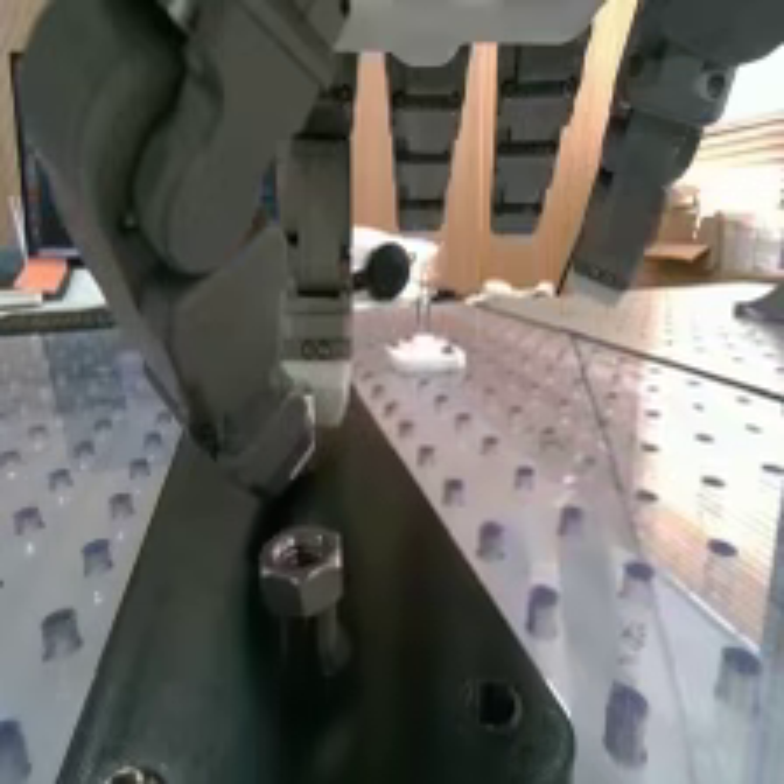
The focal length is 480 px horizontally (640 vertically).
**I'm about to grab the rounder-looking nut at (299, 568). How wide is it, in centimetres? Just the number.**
1.3

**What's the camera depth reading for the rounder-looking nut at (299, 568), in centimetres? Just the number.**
7.5

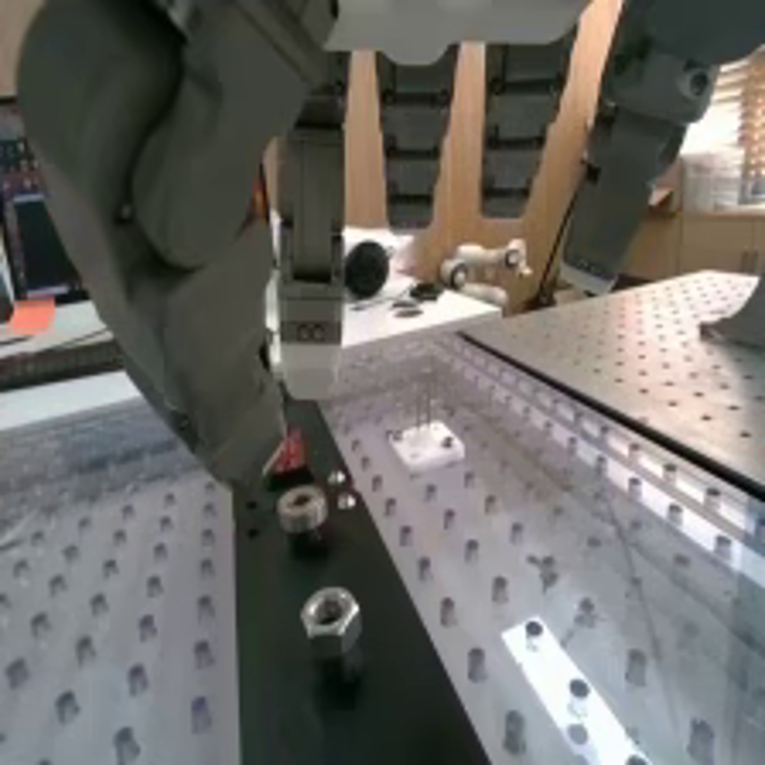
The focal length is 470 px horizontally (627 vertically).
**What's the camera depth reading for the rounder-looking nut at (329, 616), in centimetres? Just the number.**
17.0

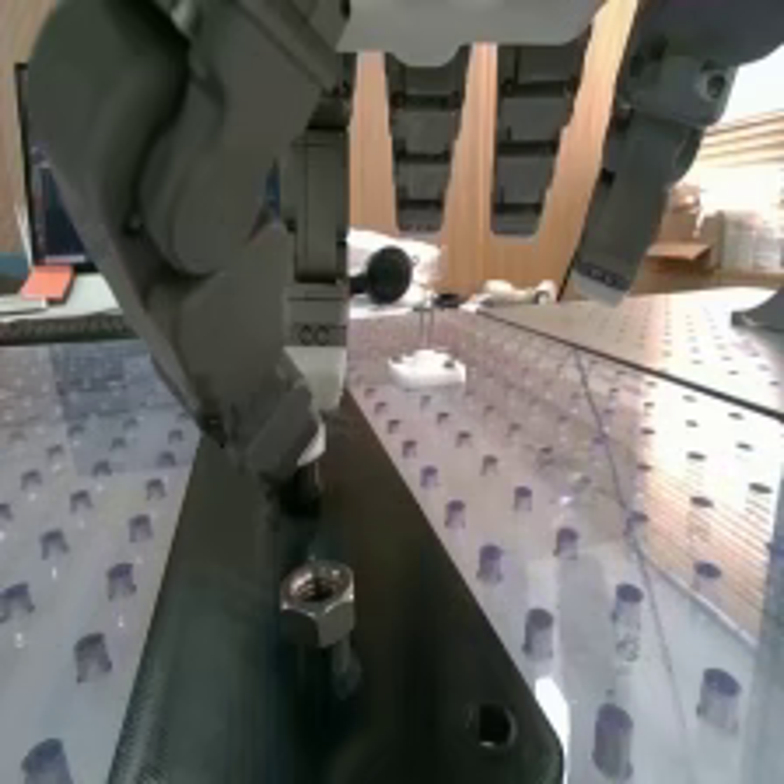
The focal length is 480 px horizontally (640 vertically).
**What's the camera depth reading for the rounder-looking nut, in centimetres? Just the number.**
8.0

